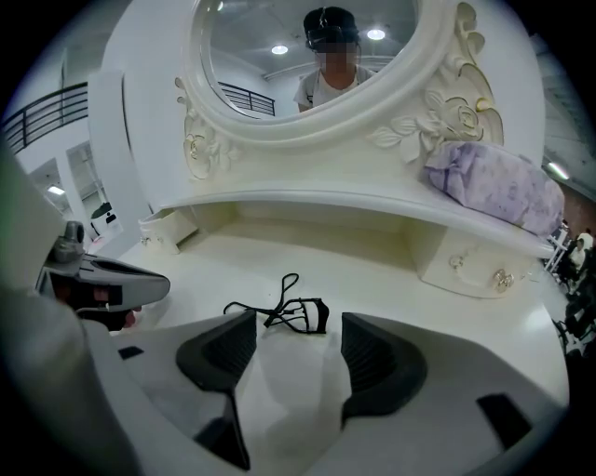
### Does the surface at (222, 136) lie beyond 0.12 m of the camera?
yep

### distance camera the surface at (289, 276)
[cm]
16.0 cm

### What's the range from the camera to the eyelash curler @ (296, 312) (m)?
0.119 m

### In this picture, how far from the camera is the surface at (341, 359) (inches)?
3.3 in

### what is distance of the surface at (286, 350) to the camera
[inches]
3.7 in

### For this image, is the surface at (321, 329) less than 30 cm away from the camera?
yep

